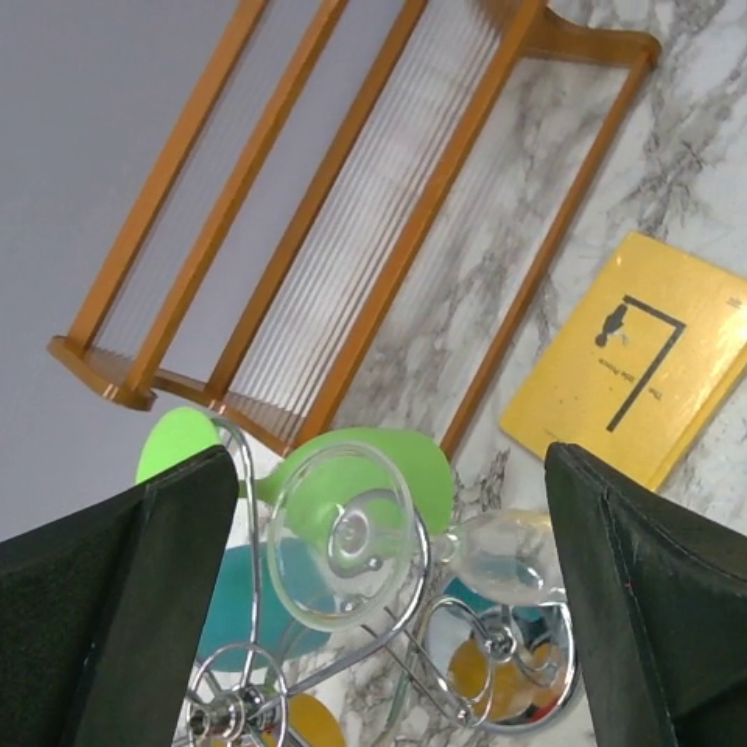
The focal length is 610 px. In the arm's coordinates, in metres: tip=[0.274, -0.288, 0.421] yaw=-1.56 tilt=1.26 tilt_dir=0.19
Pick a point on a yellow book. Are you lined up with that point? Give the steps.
Yellow book: pixel (668, 327)
Where the gripper would land if it went straight down: (653, 552)
Gap right in the picture ≈ 0.039 m
Gap up in the picture ≈ 0.181 m
Picture right, in the arm's axes = (cos(yaw), sin(yaw)) = (cos(-1.56), sin(-1.56)) = (0.011, -1.000)
Picture up, in the arm's axes = (-sin(yaw), cos(yaw)) = (1.000, 0.011)
Move = gap right × picture right + gap up × picture up = 0.039 × (0.011, -1.000) + 0.181 × (1.000, 0.011) = (0.181, -0.037) m
Target = tip + move = (0.274, -0.288) + (0.181, -0.037) = (0.455, -0.325) m
Length of the move = √(0.181² + (-0.037)²) = 0.185 m
Lined up (within 0.02 m)? 0.185 ≥ 0.02, so no
